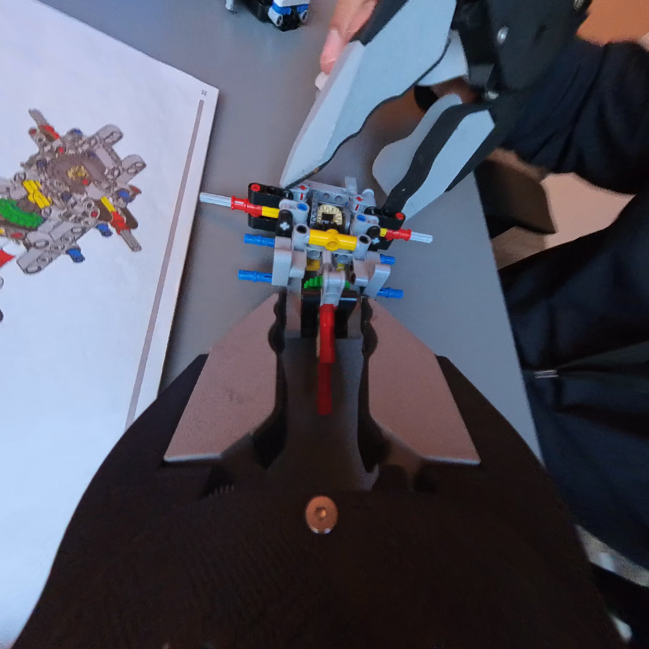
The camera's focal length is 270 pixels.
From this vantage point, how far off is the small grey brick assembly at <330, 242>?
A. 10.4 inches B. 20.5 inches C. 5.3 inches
C
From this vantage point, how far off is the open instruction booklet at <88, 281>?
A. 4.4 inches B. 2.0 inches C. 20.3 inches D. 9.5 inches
A
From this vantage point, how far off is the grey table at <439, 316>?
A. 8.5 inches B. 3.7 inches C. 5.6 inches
A
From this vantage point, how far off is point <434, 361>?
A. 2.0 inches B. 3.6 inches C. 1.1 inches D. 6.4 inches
B
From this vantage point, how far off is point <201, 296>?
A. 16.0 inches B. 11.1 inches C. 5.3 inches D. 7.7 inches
C
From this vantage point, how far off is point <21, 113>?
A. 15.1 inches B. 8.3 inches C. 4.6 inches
C
